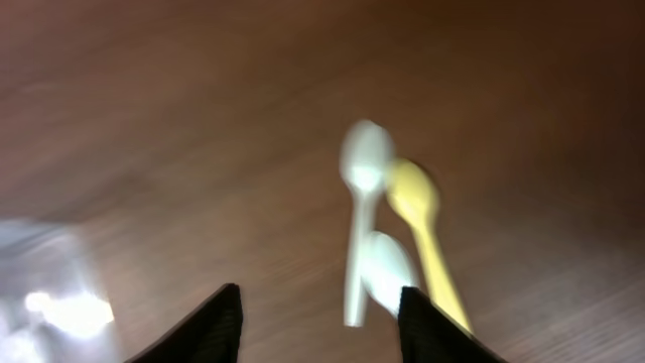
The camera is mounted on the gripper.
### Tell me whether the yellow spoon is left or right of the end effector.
Right for the yellow spoon.

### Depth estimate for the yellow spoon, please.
27.2 cm.

